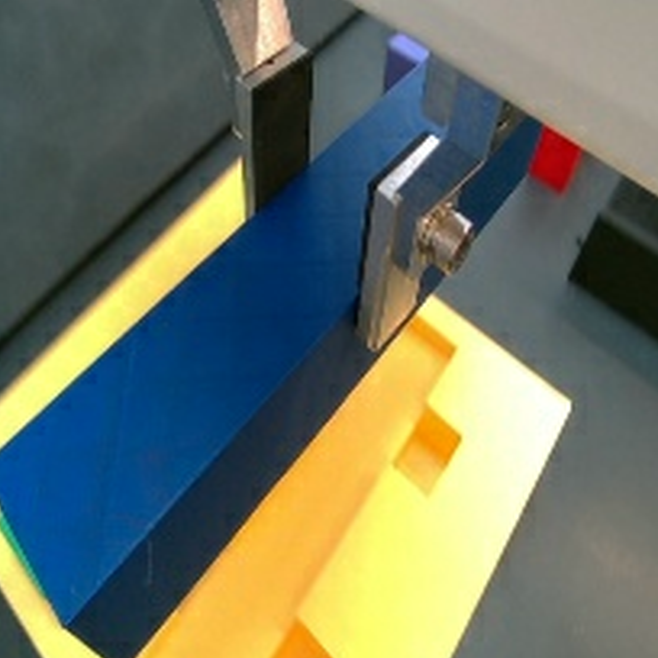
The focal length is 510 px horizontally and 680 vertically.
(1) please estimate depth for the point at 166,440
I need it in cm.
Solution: 10.8cm
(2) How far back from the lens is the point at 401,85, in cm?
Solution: 17.5cm
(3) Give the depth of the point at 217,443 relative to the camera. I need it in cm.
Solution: 10.9cm
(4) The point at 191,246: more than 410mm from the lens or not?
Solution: no
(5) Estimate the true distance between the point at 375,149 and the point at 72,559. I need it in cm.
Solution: 11.8cm
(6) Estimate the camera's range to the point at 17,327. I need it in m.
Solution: 0.336m
